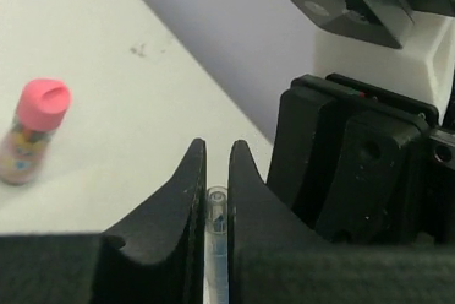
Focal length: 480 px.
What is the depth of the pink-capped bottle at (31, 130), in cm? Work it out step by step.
Real size: about 3.6 cm
Opposite edges: (13, 122), (50, 139)
Apparent size = sqrt((50 - 13)^2 + (139 - 122)^2) = 41 px
Depth = focal length * real size / apparent size = 480 * 3.6 / 41 = 42.1 cm
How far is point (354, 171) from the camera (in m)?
0.163
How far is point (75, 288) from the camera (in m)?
0.032
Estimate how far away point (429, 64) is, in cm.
16.2
